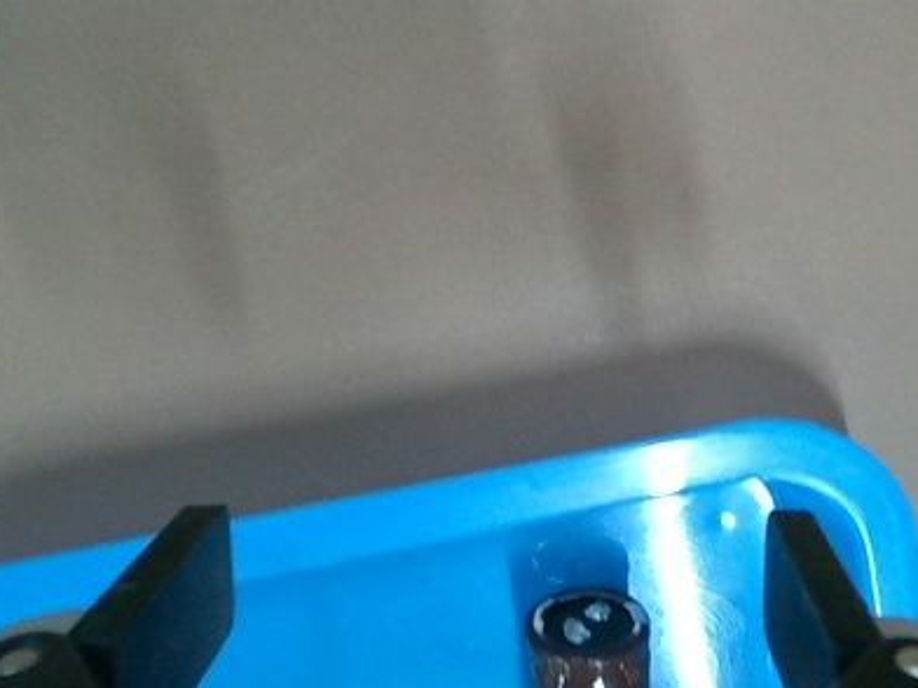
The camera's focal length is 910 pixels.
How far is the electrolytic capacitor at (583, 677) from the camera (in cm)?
21.1
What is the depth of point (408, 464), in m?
0.223
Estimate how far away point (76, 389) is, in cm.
21.5
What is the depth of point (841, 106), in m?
0.217
